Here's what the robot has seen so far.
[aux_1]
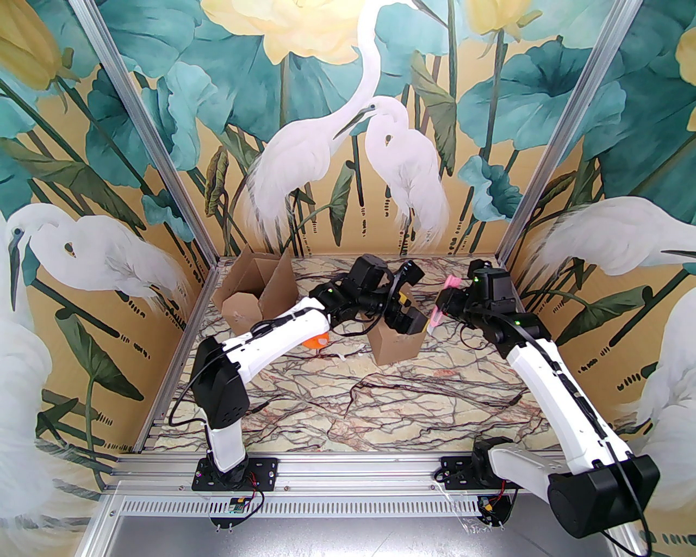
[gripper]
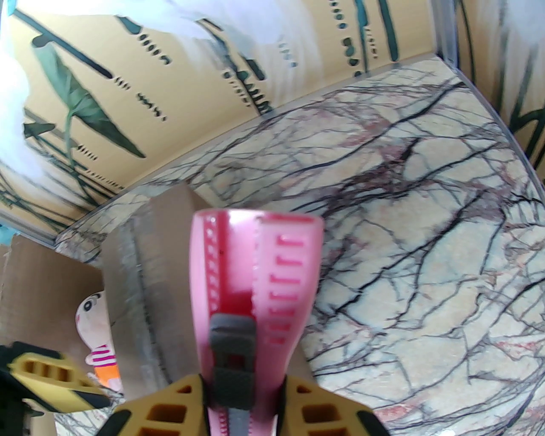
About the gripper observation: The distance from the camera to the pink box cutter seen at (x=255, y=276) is 6.9 centimeters.
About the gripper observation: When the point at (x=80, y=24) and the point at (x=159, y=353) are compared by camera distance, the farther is the point at (x=80, y=24).
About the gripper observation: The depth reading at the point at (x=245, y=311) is 7.4 centimeters.
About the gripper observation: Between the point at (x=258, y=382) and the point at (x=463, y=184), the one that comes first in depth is the point at (x=258, y=382).
